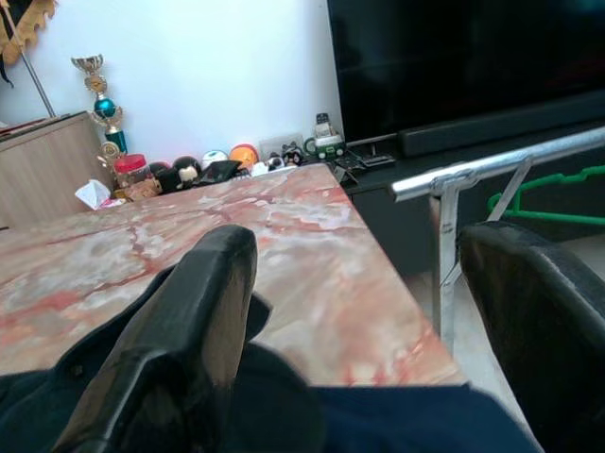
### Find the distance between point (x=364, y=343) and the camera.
Approximately 31.4 centimetres.

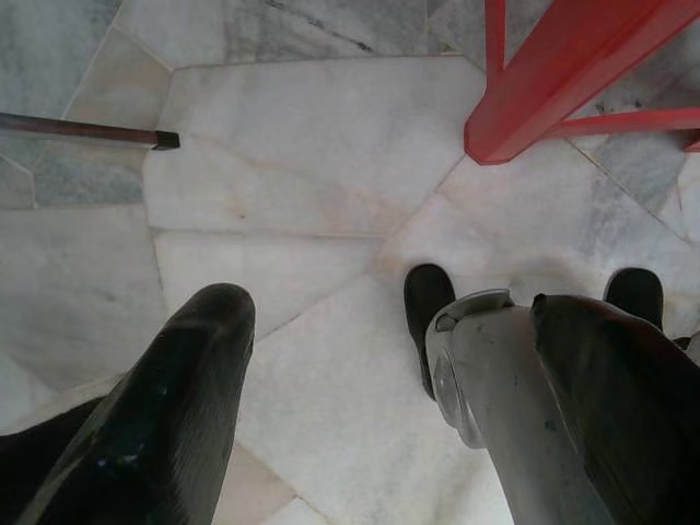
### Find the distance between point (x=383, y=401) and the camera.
Approximately 64.1 centimetres.

